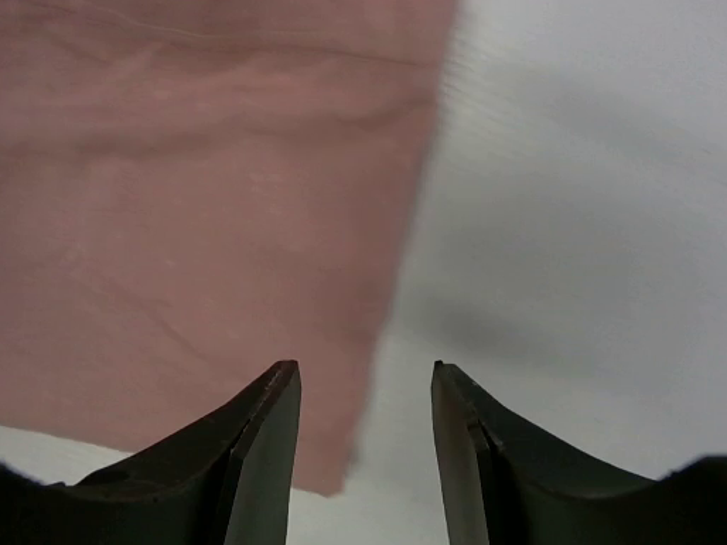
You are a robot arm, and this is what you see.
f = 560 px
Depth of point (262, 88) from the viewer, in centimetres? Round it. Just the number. 19
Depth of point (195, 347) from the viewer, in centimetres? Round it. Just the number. 22
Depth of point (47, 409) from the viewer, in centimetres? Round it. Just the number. 23
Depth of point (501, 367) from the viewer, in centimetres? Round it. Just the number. 22
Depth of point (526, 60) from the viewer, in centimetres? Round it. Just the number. 19
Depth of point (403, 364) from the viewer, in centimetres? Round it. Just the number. 22
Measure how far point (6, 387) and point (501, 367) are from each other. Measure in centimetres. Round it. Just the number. 21
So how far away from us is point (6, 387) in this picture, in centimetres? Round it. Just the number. 23
